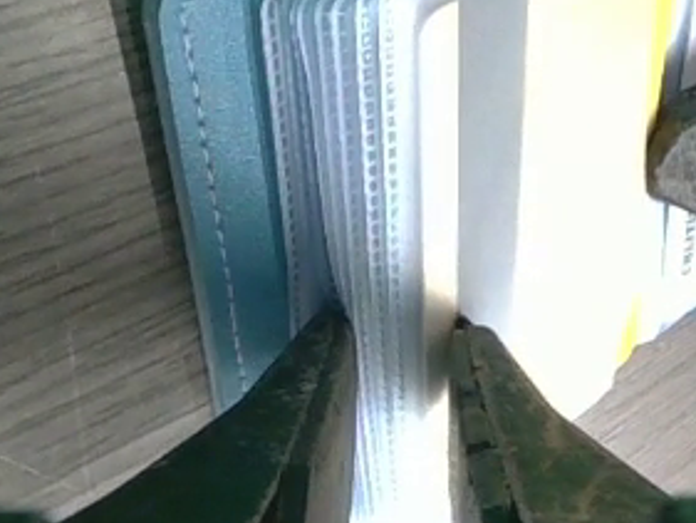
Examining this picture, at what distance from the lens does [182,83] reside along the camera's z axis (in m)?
0.118

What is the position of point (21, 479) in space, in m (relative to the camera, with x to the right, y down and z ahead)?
(-0.040, 0.027, 0.135)

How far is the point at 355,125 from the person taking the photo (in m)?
0.120

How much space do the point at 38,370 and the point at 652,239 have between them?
0.331ft

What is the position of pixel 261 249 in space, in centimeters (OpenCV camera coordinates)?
(-1.1, -0.2, 13.6)

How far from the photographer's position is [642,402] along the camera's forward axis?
0.237 m

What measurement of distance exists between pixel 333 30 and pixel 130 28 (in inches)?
0.85

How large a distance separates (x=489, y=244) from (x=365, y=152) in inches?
1.14

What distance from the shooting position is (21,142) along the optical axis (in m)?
0.113

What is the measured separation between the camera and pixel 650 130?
0.165 meters

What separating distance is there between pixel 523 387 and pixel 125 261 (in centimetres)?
5.0

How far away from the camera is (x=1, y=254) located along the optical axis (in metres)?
0.118

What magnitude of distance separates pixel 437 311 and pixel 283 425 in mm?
42

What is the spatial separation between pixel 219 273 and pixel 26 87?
35mm

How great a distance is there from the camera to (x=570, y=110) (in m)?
0.144

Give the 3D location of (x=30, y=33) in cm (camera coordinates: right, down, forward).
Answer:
(-3.2, -2.3, 10.8)

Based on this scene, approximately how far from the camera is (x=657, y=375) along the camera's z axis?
0.773 ft

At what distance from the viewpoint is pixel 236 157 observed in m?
0.127
